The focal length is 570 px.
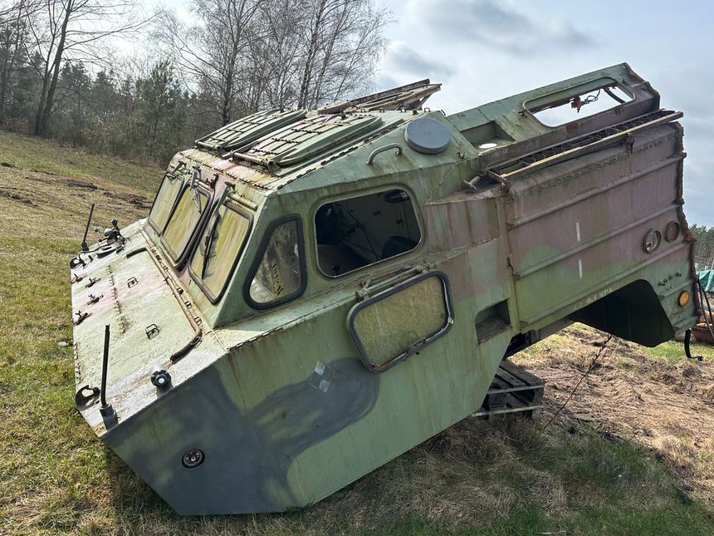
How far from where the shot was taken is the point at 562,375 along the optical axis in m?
7.63

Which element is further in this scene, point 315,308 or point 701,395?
point 701,395

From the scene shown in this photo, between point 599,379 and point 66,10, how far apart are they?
81.3 ft

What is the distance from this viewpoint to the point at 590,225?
447 cm

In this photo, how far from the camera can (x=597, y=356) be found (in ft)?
24.8

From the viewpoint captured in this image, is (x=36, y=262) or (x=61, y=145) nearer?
(x=36, y=262)

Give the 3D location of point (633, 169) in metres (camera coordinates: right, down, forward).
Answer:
(2.31, -0.83, 4.67)

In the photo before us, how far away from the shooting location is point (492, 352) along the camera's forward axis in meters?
4.04

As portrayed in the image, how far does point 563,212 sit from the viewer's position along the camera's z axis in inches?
170

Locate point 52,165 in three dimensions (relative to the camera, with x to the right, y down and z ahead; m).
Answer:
(-8.97, -3.01, 16.87)

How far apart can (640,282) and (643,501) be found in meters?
1.85

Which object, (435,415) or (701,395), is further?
(701,395)

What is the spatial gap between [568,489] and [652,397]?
3486 millimetres

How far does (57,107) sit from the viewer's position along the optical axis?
24.8m

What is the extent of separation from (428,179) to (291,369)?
1611mm

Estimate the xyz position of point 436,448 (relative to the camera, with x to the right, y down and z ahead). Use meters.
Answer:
(0.69, 1.56, 4.89)

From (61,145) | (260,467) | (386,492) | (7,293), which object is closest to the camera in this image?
(260,467)

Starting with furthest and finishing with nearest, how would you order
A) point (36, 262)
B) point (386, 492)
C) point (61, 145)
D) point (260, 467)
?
1. point (61, 145)
2. point (36, 262)
3. point (386, 492)
4. point (260, 467)

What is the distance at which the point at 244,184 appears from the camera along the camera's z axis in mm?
3968

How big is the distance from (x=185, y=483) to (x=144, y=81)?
2484 centimetres

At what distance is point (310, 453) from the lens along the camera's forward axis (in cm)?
340

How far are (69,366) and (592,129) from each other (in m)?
5.20

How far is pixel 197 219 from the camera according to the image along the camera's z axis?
4.58 meters
